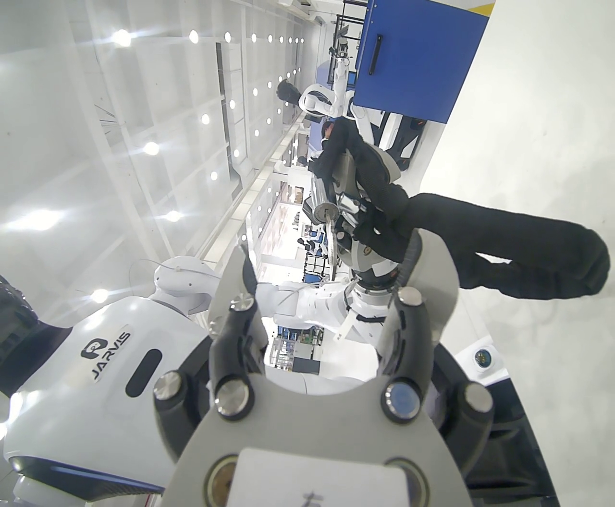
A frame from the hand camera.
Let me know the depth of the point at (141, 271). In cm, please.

Around 368 cm.

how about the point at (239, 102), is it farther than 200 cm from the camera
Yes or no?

Yes

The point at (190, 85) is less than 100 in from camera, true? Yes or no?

No

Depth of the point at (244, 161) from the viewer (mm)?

Estimated at 5735 mm.

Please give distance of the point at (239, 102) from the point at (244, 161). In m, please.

About 1.30 m, straight-line.

